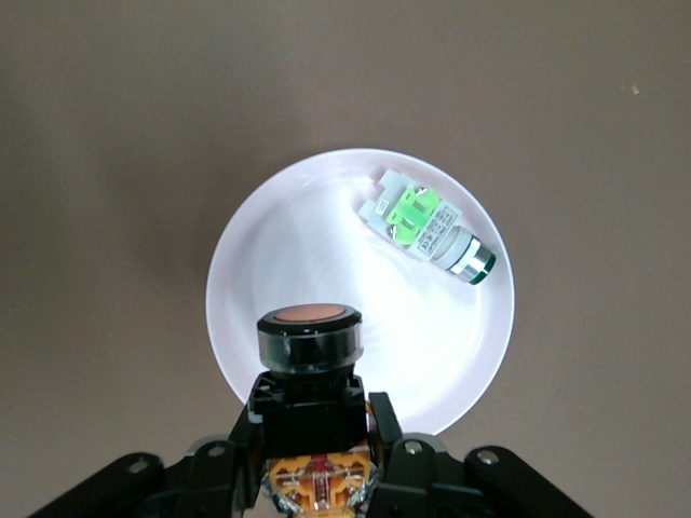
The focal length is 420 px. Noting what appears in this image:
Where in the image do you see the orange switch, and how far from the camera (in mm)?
(309, 367), 125 mm

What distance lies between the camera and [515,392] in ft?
0.911

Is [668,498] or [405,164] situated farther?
[668,498]

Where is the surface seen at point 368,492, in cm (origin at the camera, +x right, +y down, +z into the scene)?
(0.7, 7.4, 13.2)

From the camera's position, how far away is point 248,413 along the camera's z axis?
0.140 meters

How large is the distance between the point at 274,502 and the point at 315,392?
0.123 ft

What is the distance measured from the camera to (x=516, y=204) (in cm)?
26.9

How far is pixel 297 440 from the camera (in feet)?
0.414

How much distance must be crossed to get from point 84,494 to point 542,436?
0.274m

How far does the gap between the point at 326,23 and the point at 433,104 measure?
8.2 cm

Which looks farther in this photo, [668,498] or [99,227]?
[668,498]

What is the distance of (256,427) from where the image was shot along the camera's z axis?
132 millimetres

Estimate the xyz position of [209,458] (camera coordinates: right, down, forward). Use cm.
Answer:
(-3.7, 5.3, 11.2)

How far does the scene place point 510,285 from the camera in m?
0.252

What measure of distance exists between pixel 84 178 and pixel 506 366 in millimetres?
292

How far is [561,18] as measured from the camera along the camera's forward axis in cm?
26.3

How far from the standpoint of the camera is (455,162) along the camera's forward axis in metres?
0.265
